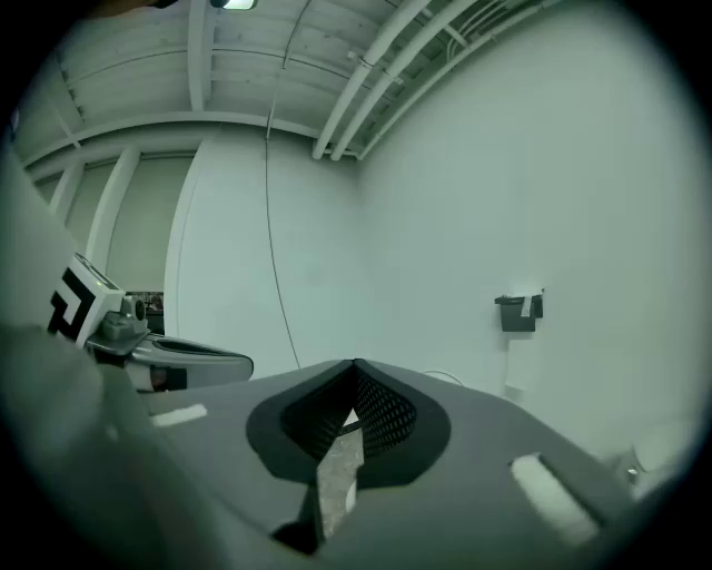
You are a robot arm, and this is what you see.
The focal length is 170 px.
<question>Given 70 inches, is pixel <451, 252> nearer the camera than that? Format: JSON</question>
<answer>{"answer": true}</answer>
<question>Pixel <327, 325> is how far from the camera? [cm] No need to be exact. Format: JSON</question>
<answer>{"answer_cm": 124}</answer>
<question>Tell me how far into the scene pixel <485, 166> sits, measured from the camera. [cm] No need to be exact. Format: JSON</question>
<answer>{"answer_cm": 59}</answer>
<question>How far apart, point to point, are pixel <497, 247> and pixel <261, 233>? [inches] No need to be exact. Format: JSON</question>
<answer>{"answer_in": 55}</answer>
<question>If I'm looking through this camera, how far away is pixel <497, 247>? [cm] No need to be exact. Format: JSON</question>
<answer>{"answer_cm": 60}</answer>
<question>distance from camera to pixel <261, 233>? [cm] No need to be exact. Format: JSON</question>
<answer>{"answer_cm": 109}</answer>
